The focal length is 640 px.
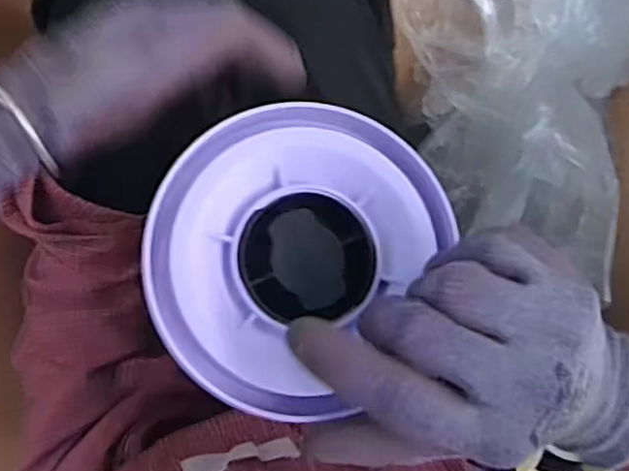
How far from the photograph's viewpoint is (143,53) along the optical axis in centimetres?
28.6

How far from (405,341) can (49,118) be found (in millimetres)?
185

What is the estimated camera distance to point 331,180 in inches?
10.88

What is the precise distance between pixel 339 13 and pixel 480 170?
1.015 ft

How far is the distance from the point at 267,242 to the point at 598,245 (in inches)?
14.55

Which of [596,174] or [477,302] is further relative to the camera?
[596,174]

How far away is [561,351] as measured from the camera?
220 mm

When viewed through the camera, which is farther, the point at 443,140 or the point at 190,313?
the point at 443,140

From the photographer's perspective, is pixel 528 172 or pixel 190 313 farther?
pixel 528 172

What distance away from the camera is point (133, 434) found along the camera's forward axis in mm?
413

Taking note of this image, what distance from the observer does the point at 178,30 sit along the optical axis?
0.29m

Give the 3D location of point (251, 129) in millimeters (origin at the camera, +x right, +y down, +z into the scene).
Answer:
(-26, -44, 269)

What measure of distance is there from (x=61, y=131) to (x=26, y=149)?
0.063 ft

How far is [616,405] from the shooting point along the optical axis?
0.27 m

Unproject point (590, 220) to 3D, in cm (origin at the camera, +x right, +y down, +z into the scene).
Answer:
(23.2, -1.2, 54.4)

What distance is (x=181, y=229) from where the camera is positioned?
10.16 inches

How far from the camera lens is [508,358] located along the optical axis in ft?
0.71

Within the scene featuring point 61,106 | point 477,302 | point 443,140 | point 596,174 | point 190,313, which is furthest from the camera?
point 443,140

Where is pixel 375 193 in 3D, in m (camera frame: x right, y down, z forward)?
(0.026, -0.018, 0.278)

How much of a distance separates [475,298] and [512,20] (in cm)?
42.4

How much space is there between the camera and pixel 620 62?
1.962ft

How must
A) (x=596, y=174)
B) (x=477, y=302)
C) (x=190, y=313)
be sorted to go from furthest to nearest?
(x=596, y=174) → (x=190, y=313) → (x=477, y=302)

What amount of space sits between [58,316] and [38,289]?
2.6 centimetres
